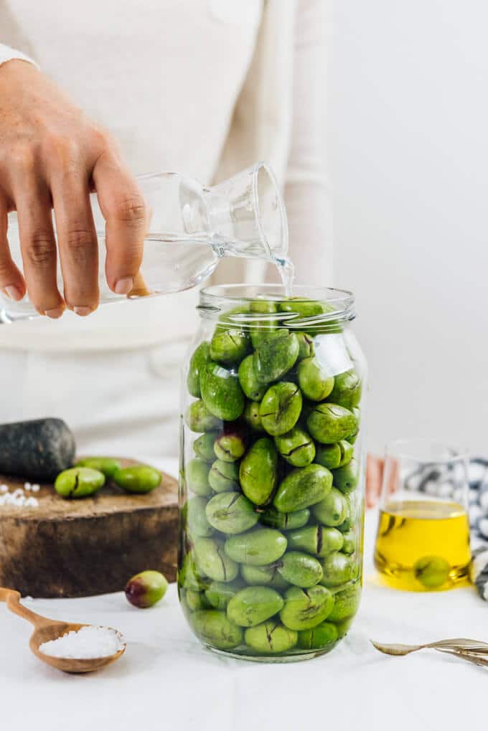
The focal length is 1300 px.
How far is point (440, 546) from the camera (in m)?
0.70
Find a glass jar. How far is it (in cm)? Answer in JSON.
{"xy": [271, 472], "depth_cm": 58.4}
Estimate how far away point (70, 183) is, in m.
0.59
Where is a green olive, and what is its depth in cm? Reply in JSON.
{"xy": [259, 471], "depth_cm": 58.3}
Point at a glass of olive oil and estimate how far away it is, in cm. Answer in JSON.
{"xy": [423, 516], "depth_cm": 70.5}
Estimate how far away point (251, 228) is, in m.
0.63
